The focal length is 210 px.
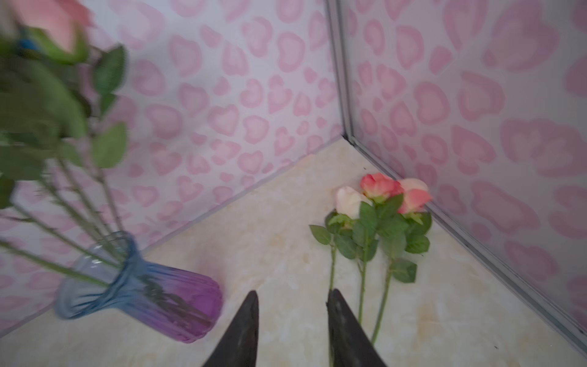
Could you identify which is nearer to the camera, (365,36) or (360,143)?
(365,36)

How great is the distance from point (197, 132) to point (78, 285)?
0.316 m

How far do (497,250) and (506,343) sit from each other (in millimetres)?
142

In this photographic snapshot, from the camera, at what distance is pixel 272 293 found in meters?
0.390

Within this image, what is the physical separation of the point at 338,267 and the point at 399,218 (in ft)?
0.444

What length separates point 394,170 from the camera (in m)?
0.528

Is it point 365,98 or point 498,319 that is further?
point 365,98

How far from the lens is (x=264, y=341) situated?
1.139 feet

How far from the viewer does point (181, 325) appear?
330mm

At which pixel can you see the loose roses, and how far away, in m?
(379,187), 0.393 m

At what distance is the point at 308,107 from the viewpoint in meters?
0.534

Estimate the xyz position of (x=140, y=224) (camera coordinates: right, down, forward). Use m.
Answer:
(-0.403, 0.100, 0.548)

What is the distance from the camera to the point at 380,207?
0.392 m

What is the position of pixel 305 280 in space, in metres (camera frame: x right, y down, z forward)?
(0.027, 0.170, 0.386)

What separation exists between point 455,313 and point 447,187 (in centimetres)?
20.6

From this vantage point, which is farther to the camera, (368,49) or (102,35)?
(368,49)

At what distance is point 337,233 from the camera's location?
1.329ft

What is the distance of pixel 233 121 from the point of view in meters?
0.486
